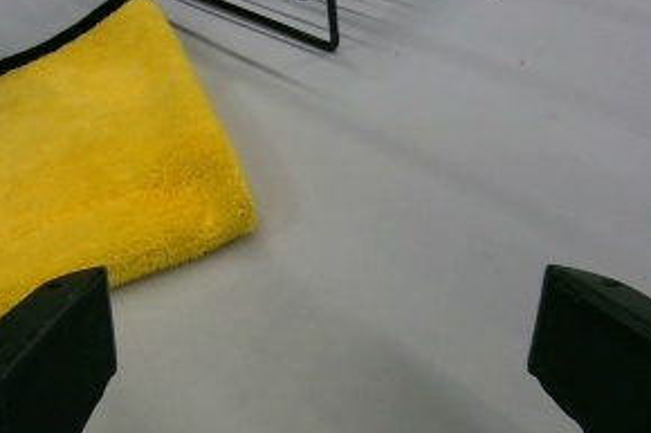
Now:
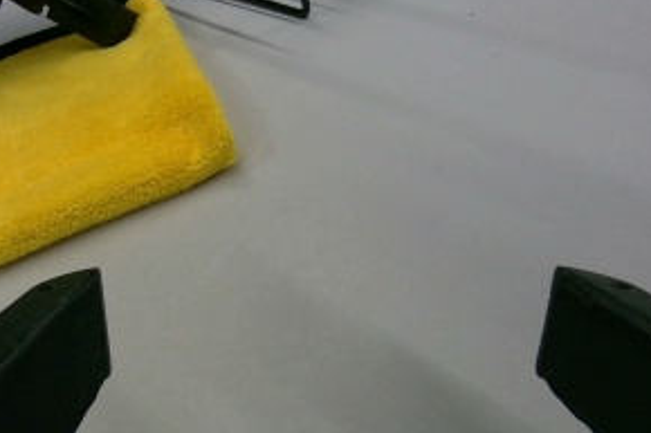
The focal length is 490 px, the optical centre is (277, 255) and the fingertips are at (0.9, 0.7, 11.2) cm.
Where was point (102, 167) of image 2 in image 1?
[100, 230]
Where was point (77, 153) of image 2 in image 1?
[72, 208]
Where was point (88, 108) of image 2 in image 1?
[85, 152]
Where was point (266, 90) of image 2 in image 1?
[288, 138]
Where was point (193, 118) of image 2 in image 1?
[207, 177]
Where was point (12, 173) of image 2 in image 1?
out of view
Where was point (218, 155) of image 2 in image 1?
[235, 224]
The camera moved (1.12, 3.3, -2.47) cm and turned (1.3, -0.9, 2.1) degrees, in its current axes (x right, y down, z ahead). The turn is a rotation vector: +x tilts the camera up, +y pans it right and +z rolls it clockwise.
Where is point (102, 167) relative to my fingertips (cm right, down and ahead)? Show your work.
Match in image 1: (100, 230)
Lens distortion: small
With the camera's turn undone = (100, 230) rotated by (-1.3, 0.9, -2.1) degrees = (108, 248)
Shift in y = 248 - 167 = 81 px
Pixels from centre = 248 - 255 = -7 px
Depth = (focal length × move down - pixels from centre × move ahead) / shift = (490 × 3.3 - (-7) × (-2.47)) / 81 = (1617 - 17.29) / 81 = 1599.71 / 81 = 19.7 cm
Right of the camera = (x - centre x) × depth / focal length = (102 - 277) × 19.7 / 490 = -7.0 cm
Down from the camera = (y - centre y) × depth / focal length = (167 - 255) × 19.7 / 490 = -3.5 cm
Offset = (right, down, depth) - fingertips = (-7.0, -3.5, 19.7) - (0.9, 0.7, 11.2) = (-7.9, -4.2, 8.5) cm
Would closing now pinch that exact spot? no
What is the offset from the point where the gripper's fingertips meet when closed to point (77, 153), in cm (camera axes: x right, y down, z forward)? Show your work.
Match in image 1: (72, 208)
Lens distortion: small
With the camera's turn undone = (72, 208) rotated by (-1.3, 0.9, -2.1) degrees = (80, 227)
Shift in y = 227 - 153 = 74 px
Pixels from centre = 227 - 255 = -28 px
Depth = (focal length × move down - pixels from centre × move ahead) / shift = (490 × 3.3 - (-28) × (-2.47)) / 74 = (1617 - 69.16) / 74 = 1547.84 / 74 = 20.9 cm
Right of the camera = (x - centre x) × depth / focal length = (77 - 277) × 20.9 / 490 = -8.5 cm
Down from the camera = (y - centre y) × depth / focal length = (153 - 255) × 20.9 / 490 = -4.4 cm
Offset = (right, down, depth) - fingertips = (-8.5, -4.4, 20.9) - (0.9, 0.7, 11.2) = (-9.4, -5.1, 9.7) cm
Would closing now pinch that exact spot? no
